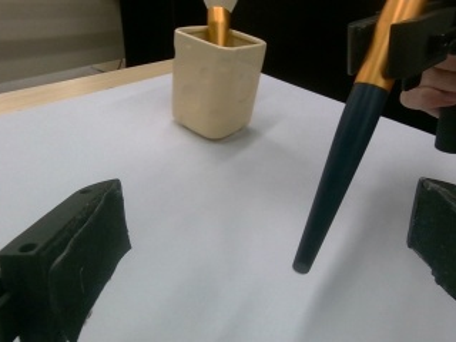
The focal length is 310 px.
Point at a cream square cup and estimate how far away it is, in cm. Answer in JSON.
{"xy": [215, 70], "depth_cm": 30.9}
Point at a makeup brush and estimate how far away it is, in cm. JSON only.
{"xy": [223, 24], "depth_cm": 35.1}
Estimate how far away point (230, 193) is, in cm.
29.2
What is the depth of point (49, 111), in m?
0.357
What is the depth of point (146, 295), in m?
0.195
